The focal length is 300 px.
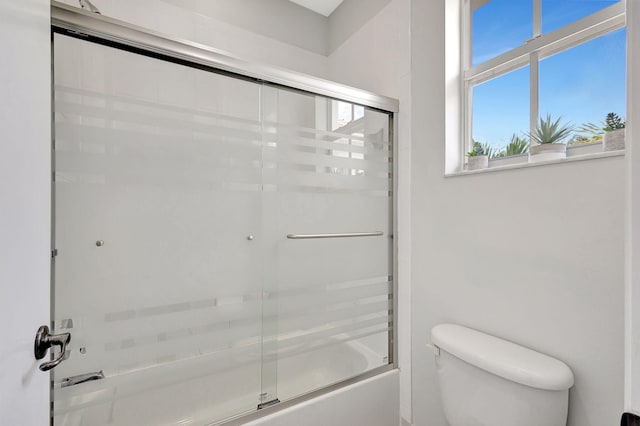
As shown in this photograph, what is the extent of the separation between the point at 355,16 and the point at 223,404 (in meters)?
2.33

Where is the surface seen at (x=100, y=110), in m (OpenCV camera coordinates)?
(-0.74, -0.34, 0.99)

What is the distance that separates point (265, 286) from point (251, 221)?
0.96 ft

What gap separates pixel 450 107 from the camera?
1396 millimetres

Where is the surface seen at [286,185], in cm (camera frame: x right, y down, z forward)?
(-15, -12, 132)

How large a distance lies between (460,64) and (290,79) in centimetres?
83

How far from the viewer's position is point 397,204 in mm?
1590

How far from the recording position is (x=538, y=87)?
46.0 inches

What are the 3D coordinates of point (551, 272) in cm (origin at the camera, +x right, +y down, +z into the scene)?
(79, 20, 101)

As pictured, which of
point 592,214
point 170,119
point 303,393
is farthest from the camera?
point 303,393

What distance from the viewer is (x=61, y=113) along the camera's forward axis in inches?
36.9

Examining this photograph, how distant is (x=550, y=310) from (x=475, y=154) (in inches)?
27.2

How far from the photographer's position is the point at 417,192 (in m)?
1.49

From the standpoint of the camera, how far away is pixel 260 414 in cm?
124

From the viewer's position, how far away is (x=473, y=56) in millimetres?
1416

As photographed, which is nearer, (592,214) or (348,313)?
(592,214)

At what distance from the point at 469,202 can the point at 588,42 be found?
67 centimetres

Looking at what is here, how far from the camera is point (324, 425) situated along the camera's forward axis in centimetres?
135

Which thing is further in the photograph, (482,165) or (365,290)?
(365,290)

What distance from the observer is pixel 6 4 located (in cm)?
44

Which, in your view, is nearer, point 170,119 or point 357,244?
point 170,119

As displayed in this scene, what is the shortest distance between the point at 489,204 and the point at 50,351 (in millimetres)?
1427

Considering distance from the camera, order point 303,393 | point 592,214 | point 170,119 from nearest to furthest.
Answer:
point 592,214 < point 170,119 < point 303,393
